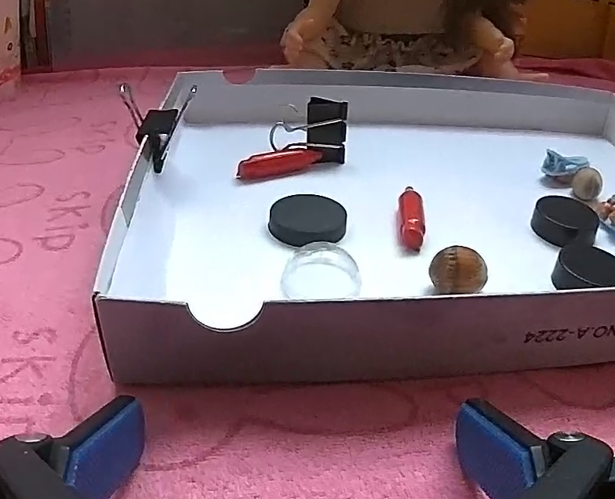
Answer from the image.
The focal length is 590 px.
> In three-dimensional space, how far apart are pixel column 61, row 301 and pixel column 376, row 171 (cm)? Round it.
18 centimetres
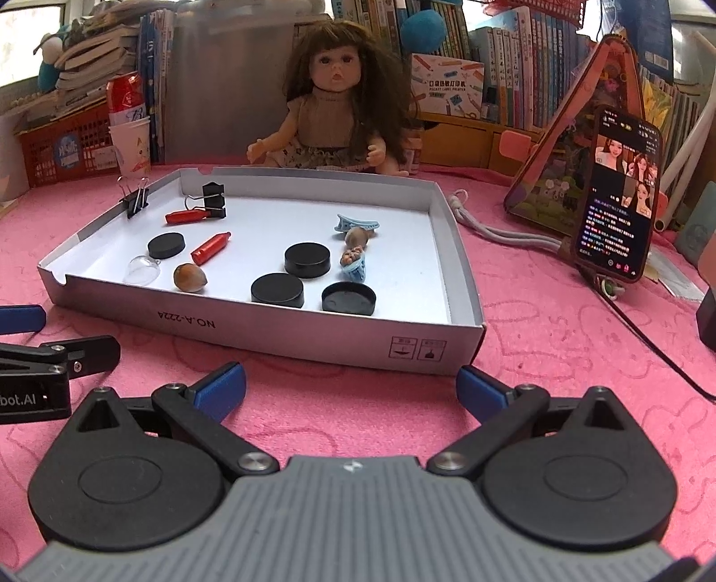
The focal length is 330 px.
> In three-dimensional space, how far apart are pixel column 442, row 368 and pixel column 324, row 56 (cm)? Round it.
39 centimetres
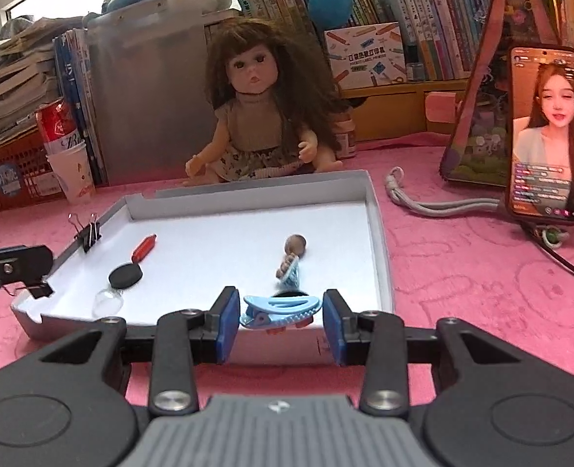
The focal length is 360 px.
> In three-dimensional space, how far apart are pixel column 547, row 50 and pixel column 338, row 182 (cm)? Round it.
27 centimetres
